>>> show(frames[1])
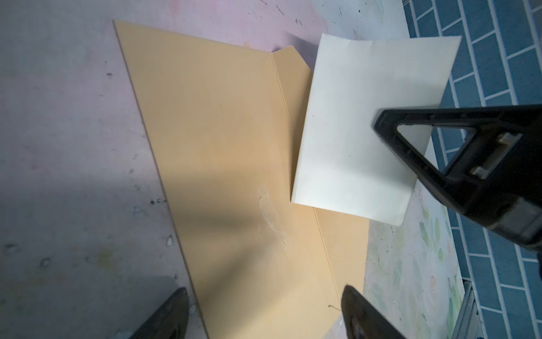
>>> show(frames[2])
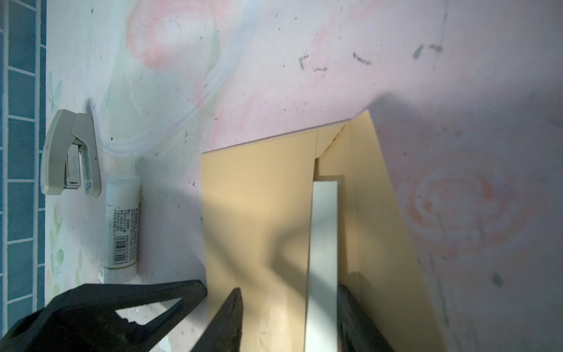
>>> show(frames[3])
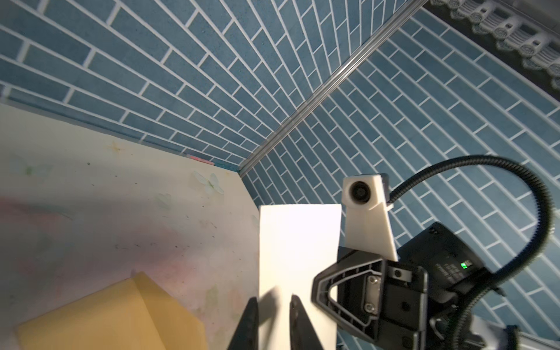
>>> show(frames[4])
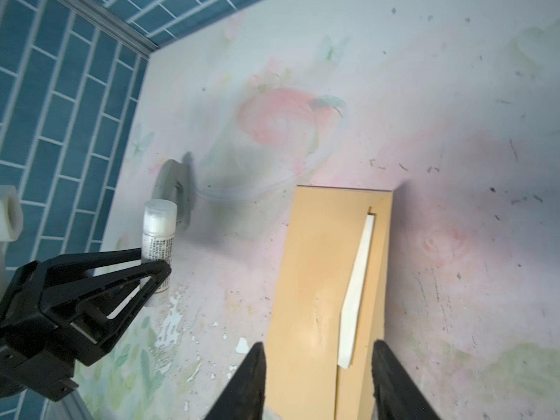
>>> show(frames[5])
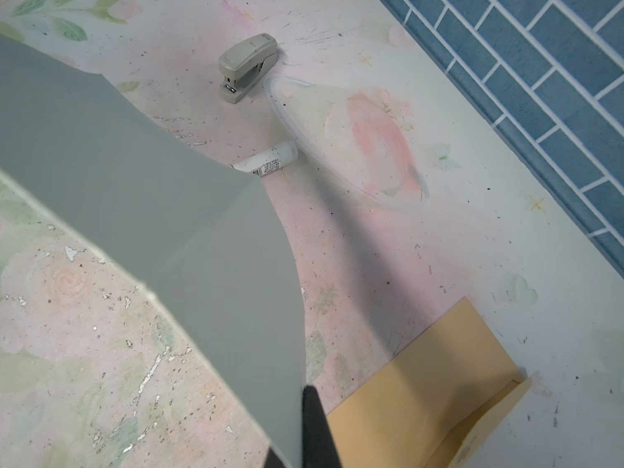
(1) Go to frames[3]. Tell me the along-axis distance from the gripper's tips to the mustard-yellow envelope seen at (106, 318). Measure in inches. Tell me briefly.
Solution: Roughly 3.7 inches ahead of the tips.
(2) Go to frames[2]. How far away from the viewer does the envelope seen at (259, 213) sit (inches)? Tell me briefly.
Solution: 4.7 inches.
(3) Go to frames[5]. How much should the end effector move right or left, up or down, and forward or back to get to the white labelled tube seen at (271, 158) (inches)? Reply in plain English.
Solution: 1.1 inches left, 0.7 inches up and 11.0 inches forward in the gripper frame.
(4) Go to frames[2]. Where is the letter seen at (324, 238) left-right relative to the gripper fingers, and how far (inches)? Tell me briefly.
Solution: Just about 0.8 inches right.
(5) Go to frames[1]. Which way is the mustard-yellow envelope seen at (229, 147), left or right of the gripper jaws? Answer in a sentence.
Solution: Pretty sure it's left.
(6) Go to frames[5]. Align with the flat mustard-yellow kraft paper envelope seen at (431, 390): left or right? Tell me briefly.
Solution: Right, as far as I can tell.
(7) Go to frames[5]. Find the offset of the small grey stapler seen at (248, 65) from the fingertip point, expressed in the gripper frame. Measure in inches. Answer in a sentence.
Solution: Move 2.3 inches left, 4.5 inches up and 14.1 inches forward.
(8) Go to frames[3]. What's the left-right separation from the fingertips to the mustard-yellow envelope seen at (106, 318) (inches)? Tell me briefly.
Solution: About 8.1 inches left, I think.
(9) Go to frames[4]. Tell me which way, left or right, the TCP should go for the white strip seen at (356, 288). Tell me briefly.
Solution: Going by the photo, right.
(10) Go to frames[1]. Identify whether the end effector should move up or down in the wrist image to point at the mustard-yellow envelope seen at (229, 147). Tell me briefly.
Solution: Up, toward the mustard-yellow envelope seen at (229, 147).
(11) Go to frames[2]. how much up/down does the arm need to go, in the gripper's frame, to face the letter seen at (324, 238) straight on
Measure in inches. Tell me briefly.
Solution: About 0.9 inches up.
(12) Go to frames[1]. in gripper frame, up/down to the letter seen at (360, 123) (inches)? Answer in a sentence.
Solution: Move 2.4 inches up.
